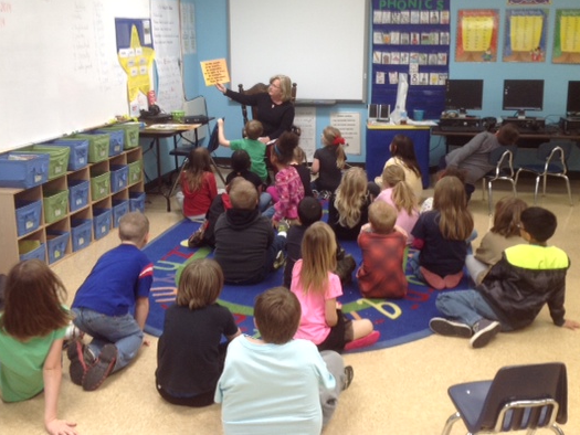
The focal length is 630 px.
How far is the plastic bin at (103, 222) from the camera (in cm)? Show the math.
Edge pixels: (102, 208), (102, 237)
True size ≈ 24.0 cm
Size in pixels = 237 - 208 = 29 px
Distance = focal length · true size / size in pixels = 630 · 24.0 / 29 = 521.4 cm
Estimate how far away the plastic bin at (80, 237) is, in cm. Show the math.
Edge pixels: (81, 221), (81, 249)
True size ≈ 22.1 cm
Size in pixels = 249 - 221 = 28 px
Distance = focal length · true size / size in pixels = 630 · 22.1 / 28 = 497.2 cm
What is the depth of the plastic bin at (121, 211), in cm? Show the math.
Edge pixels: (117, 200), (117, 226)
True size ≈ 22.6 cm
Size in pixels = 226 - 200 = 26 px
Distance = focal length · true size / size in pixels = 630 · 22.6 / 26 = 547.6 cm
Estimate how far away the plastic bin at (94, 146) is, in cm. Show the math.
Edge pixels: (70, 137), (109, 137)
True size ≈ 31.4 cm
Size in pixels = 109 - 70 = 39 px
Distance = focal length · true size / size in pixels = 630 · 31.4 / 39 = 507.2 cm
